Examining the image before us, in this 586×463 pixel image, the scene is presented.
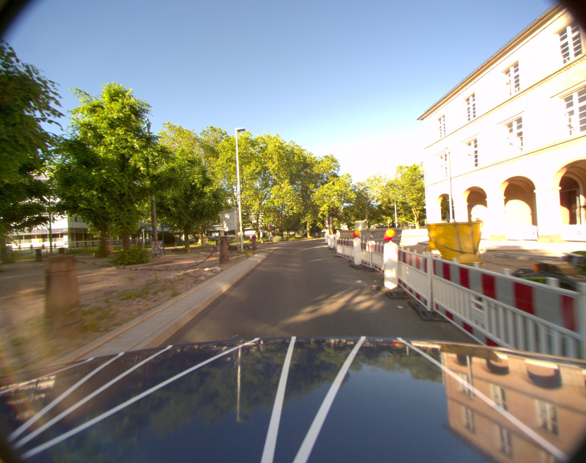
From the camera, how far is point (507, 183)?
15.2 m

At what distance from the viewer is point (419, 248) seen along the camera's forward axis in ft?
56.5

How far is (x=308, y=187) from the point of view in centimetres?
3665

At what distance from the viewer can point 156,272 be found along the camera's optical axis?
28.0 ft

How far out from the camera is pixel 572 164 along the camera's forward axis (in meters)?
11.6

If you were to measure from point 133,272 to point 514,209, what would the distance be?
89.1 ft

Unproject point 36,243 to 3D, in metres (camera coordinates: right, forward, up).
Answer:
(-35.31, 28.22, -1.29)

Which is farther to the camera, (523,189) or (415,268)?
(523,189)

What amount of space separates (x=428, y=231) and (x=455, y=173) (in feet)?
60.4

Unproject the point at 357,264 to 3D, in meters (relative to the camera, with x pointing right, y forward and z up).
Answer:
(2.55, 8.30, -1.24)

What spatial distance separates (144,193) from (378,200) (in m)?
41.7

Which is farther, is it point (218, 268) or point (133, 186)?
point (133, 186)

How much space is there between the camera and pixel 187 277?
267 inches

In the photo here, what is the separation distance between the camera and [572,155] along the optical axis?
1153cm

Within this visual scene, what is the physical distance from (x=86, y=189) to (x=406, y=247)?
70.5 feet

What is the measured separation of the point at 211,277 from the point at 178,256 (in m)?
11.6

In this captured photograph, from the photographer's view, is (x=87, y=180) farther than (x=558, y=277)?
Yes

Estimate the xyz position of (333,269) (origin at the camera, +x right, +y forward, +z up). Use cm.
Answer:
(168, 888, -153)

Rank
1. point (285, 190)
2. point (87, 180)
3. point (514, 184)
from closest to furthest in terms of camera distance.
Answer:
1. point (87, 180)
2. point (514, 184)
3. point (285, 190)

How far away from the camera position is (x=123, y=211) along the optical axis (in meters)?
11.1

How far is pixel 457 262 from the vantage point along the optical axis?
4.99 m

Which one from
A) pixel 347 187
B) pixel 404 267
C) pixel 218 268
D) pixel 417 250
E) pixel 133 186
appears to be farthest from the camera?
pixel 347 187

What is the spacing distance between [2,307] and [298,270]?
27.0 feet
